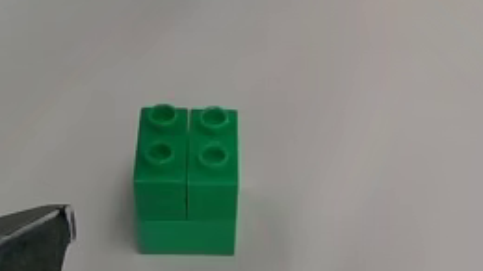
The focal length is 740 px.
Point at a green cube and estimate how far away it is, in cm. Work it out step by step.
Pixel: (212, 162)
Opposite edges: (211, 220), (215, 109)
Size in the image = sqrt((215 - 211)^2 + (220 - 109)^2) = 111 px
Real size ≈ 3.3 cm
Distance from the camera = focal length * real size / size in the image = 740 * 3.3 / 111 = 22.0 cm
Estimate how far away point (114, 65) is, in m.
0.285
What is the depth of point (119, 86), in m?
0.278
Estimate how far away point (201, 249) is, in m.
0.231
